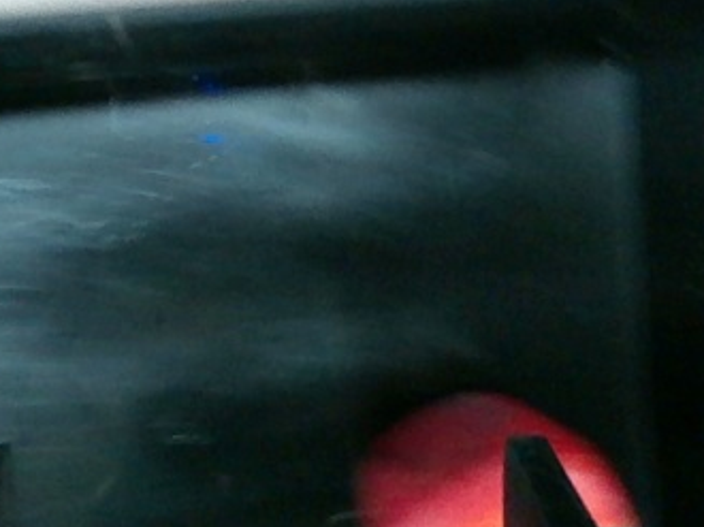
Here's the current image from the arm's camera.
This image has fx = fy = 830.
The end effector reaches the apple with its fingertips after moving 2 inches to the right, 1 inch down and 2 inches forward.
